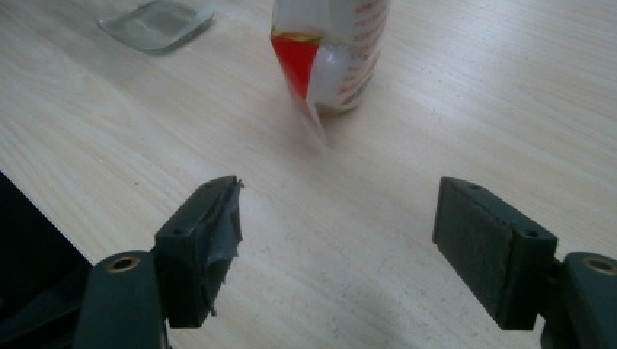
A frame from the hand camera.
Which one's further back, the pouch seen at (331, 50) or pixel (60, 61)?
Pixel (60, 61)
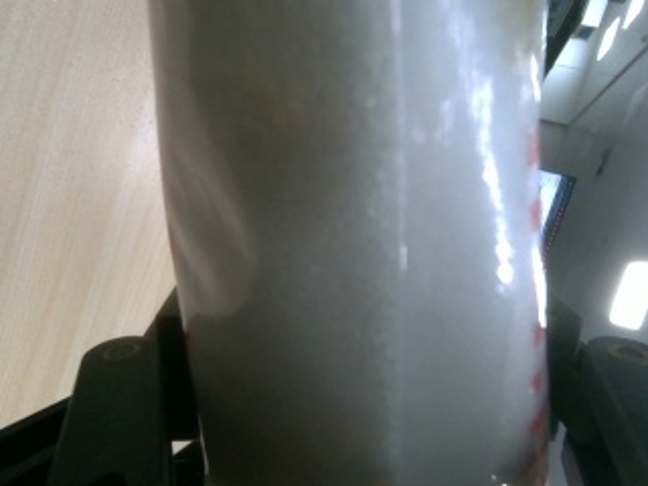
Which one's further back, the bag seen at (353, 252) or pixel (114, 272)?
Pixel (114, 272)
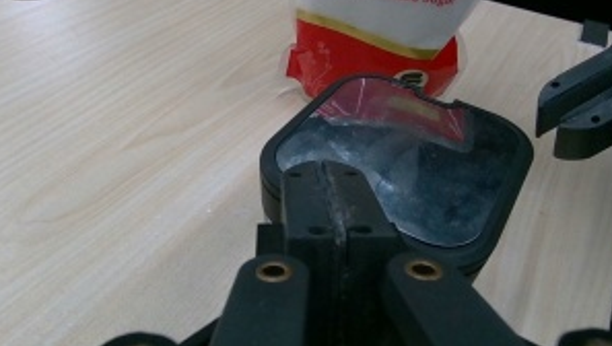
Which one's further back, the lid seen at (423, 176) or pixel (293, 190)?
The lid seen at (423, 176)
